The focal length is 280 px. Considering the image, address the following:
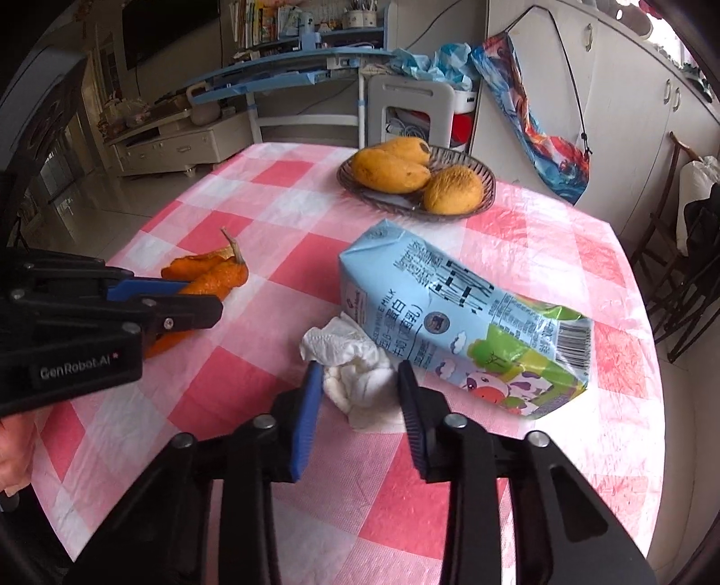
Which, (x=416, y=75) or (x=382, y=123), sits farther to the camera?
(x=382, y=123)

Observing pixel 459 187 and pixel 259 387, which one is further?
pixel 459 187

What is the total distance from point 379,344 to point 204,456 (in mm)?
88

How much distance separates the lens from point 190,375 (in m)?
0.128

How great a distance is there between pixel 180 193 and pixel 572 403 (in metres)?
1.636

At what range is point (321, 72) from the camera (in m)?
0.608

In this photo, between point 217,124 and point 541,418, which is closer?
point 541,418

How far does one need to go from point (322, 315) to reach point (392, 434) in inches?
2.96

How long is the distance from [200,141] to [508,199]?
4.742ft

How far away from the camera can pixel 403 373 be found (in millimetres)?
106

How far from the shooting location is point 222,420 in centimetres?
11.4

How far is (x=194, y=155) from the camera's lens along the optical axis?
1123mm

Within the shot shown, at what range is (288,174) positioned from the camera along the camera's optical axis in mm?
264

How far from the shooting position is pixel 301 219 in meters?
0.211

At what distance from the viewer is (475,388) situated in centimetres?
10.9

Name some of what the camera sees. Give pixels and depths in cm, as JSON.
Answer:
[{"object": "light blue milk carton", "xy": [459, 315], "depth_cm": 10.6}, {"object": "crumpled white tissue", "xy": [356, 365], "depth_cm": 12.0}, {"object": "blue desk", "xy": [288, 77], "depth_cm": 59.4}]

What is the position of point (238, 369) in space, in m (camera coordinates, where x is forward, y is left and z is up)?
(0.132, 0.066, -0.036)

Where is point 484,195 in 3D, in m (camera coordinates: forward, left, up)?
(0.201, -0.102, 0.089)
